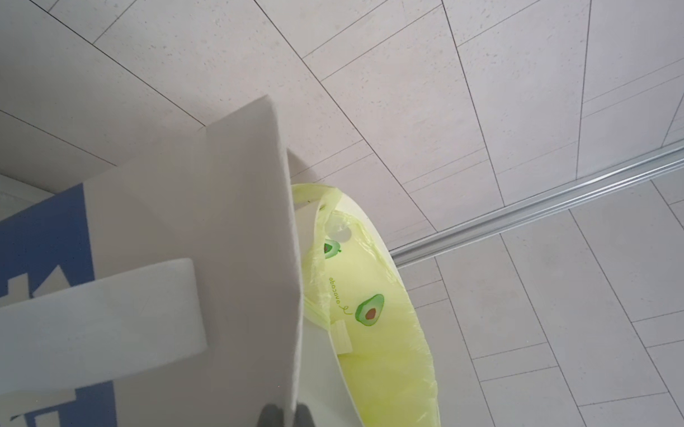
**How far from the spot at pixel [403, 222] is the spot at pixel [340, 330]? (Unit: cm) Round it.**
29

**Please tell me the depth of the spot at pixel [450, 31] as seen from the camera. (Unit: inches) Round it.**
15

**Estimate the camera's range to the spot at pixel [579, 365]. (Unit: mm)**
686

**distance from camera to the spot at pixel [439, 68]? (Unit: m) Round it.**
0.42

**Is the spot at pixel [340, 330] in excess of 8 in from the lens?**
Yes

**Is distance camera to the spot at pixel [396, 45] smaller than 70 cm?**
Yes

